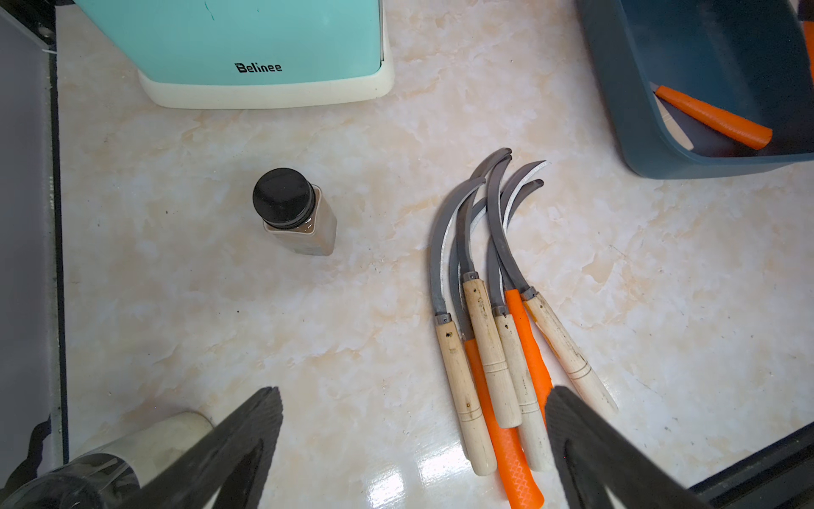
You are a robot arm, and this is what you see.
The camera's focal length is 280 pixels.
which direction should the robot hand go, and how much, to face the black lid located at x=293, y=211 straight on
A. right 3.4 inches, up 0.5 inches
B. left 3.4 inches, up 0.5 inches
B

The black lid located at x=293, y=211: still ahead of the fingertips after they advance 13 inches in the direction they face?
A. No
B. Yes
A

